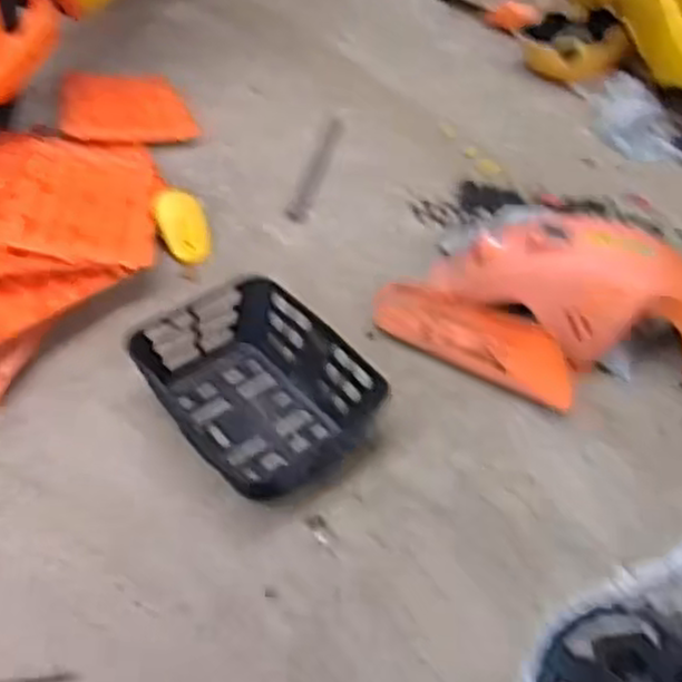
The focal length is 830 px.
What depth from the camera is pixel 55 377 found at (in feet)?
3.856

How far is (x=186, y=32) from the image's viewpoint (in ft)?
6.385

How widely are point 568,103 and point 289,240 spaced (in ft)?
2.635

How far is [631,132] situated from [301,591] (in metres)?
1.246

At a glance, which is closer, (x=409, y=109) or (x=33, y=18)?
(x=33, y=18)

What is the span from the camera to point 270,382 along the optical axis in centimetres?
127.4

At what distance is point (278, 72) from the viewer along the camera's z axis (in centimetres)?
189.8

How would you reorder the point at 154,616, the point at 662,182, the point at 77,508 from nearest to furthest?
the point at 154,616, the point at 77,508, the point at 662,182

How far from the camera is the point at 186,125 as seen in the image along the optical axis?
1.692 meters

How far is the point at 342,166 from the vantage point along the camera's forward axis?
5.547 ft

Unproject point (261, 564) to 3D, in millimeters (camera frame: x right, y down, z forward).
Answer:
(-103, 274, 1074)

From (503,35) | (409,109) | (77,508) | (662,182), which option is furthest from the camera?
(503,35)

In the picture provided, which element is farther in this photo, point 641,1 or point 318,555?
point 641,1

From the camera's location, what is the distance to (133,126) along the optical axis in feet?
5.384

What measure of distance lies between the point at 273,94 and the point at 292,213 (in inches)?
16.61

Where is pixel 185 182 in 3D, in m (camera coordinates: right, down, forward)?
(-0.303, -0.310, 1.564)

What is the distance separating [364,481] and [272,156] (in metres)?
0.758

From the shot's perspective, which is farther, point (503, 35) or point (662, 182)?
point (503, 35)

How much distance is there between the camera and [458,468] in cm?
125.2

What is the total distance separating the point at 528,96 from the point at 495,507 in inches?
43.00

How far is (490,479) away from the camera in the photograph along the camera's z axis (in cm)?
124.2

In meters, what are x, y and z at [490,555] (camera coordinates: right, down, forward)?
(0.202, 0.288, 1.211)

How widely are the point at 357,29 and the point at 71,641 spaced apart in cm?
163.6
